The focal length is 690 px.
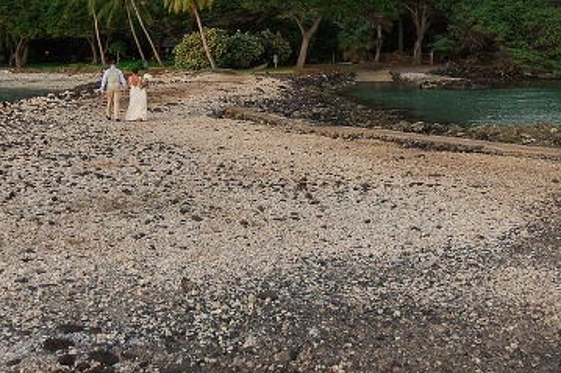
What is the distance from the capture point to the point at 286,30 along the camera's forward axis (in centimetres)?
6281

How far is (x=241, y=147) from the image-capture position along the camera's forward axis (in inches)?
591

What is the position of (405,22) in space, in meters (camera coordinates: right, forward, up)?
(12.18, 69.07, 16.25)

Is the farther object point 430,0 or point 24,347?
point 430,0

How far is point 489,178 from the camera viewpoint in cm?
1208

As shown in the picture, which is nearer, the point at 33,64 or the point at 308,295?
the point at 308,295

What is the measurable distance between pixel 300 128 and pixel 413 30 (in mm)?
53175

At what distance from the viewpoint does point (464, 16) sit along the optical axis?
58.1m

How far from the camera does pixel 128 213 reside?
29.3 ft

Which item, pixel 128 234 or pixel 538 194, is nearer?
pixel 128 234

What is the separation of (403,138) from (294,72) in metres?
35.0

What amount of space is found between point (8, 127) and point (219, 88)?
18.6 m

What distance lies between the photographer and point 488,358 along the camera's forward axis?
5.33 metres

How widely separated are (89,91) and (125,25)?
29021 mm

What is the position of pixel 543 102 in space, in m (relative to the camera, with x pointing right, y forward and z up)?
(12.60, 35.65, 4.24)

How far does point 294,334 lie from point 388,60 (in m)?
62.8

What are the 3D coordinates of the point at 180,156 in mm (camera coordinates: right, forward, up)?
(-1969, 13433, 581)

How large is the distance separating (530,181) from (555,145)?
23.1ft

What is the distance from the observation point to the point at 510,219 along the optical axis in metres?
9.33

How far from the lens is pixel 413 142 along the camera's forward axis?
16.7 m

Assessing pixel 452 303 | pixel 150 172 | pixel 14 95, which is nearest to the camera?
pixel 452 303

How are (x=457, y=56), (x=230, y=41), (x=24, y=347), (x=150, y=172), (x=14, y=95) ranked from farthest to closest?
(x=457, y=56) > (x=230, y=41) > (x=14, y=95) > (x=150, y=172) > (x=24, y=347)

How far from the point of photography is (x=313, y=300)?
6218 millimetres
